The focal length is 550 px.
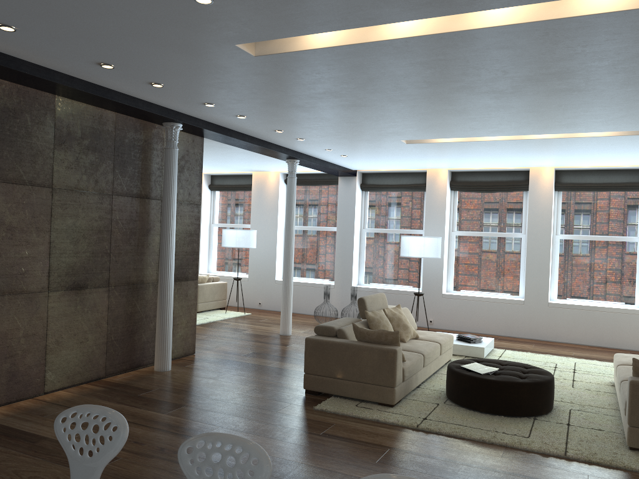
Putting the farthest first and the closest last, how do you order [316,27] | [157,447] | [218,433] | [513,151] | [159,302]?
[513,151] > [159,302] > [157,447] > [316,27] > [218,433]

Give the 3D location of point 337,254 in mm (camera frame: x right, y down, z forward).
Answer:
(376, 300, 11318)

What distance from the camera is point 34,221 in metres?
5.18

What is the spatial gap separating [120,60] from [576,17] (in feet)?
11.0

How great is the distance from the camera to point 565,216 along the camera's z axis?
386 inches

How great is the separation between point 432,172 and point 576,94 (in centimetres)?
558

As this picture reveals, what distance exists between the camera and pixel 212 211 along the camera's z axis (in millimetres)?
13124

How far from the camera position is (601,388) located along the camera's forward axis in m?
6.40

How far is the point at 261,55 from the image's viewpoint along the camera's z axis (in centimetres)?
421

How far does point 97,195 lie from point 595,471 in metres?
5.19

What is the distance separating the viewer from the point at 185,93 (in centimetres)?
544

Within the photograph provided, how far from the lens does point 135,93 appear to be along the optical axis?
18.1 ft

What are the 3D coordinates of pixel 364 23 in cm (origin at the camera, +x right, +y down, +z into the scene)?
(28, -136, 349)

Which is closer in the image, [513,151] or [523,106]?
[523,106]

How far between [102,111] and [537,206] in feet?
23.8

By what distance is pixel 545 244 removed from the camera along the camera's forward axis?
9603 millimetres

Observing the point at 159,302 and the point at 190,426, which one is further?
the point at 159,302

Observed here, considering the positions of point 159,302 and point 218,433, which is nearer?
point 218,433

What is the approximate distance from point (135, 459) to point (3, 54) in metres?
3.31

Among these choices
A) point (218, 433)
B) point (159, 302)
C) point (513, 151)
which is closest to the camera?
point (218, 433)

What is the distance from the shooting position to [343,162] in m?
9.93

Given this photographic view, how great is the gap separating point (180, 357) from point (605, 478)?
4997 mm

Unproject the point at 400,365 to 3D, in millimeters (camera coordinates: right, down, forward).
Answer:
(802, 1244, 5448)
